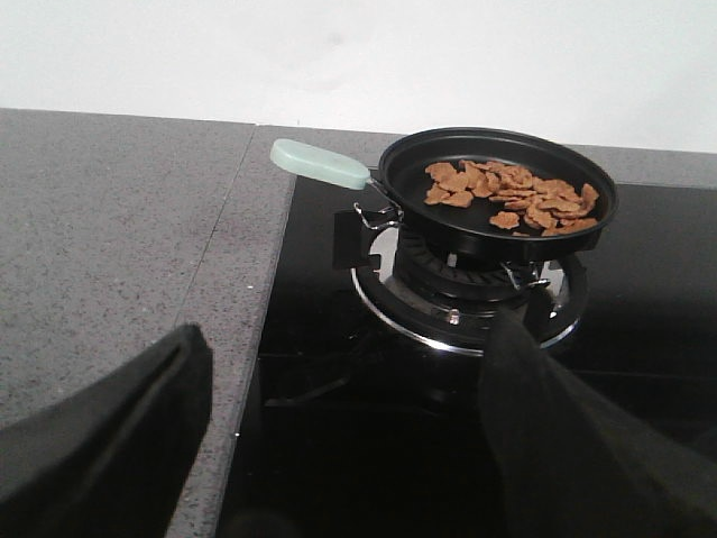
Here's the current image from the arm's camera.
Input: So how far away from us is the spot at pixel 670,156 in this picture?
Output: It's roughly 64.5 centimetres from the lens.
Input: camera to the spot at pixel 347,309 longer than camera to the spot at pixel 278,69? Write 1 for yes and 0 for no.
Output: 0
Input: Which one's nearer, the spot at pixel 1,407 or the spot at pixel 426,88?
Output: Pretty sure it's the spot at pixel 1,407.
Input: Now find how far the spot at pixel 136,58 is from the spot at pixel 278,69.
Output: They're about 15.5 centimetres apart.
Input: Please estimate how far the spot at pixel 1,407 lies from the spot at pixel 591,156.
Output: approx 60.2 centimetres
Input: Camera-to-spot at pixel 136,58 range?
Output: Depth: 59.8 centimetres.
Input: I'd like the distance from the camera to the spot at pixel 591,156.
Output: Somewhere near 63.1 centimetres.
